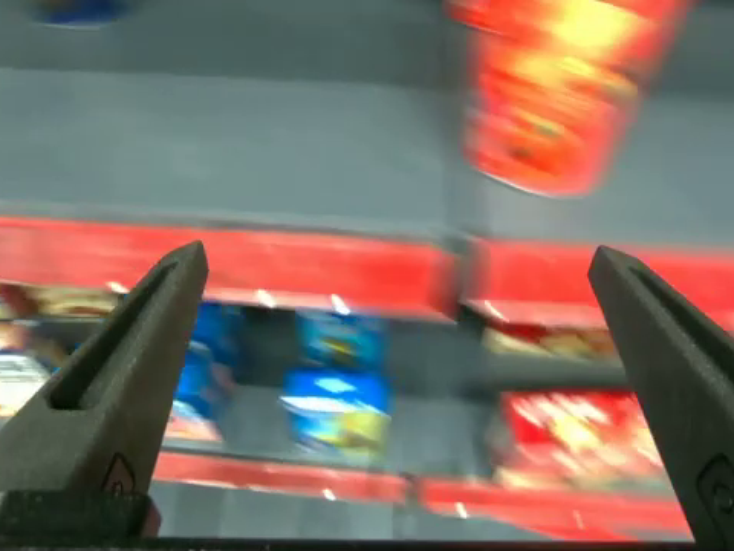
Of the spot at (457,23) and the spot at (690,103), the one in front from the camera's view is the spot at (690,103).
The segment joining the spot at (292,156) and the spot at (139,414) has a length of 26 centimeters.
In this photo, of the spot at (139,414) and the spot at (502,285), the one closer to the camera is the spot at (139,414).
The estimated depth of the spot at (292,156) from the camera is 32 centimeters.
